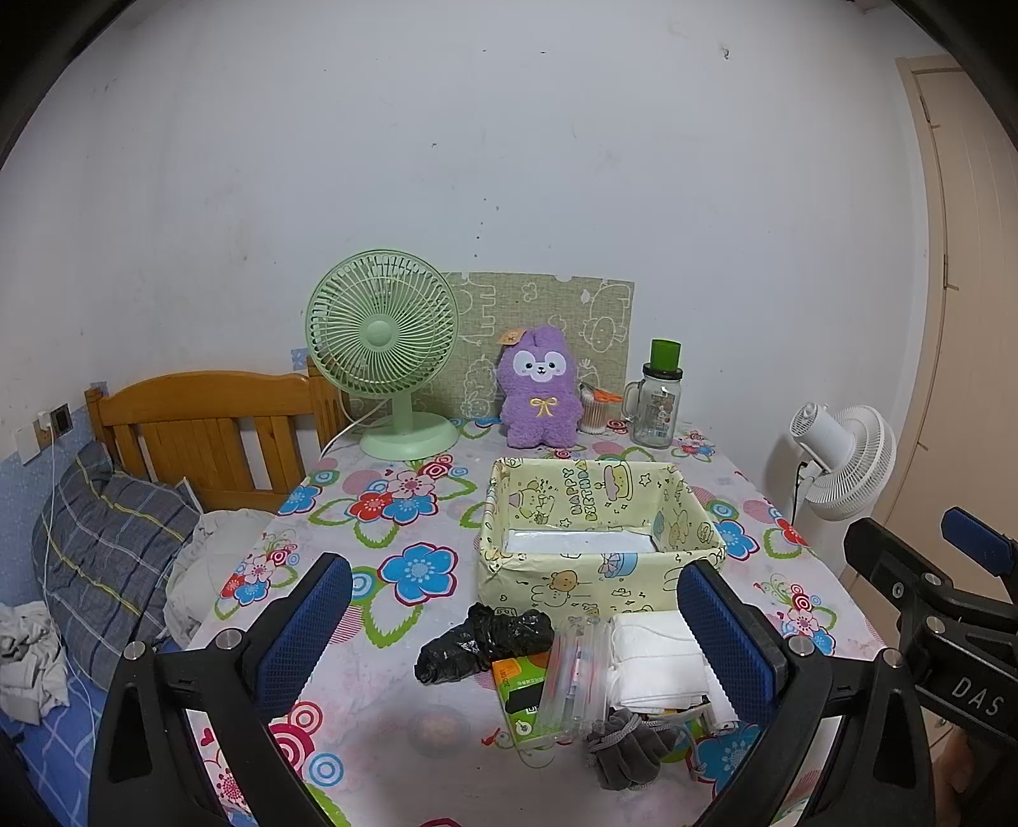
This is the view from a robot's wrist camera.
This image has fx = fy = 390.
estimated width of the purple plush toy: 0.126 m
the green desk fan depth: 0.477 m
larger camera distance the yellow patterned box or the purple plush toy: the purple plush toy
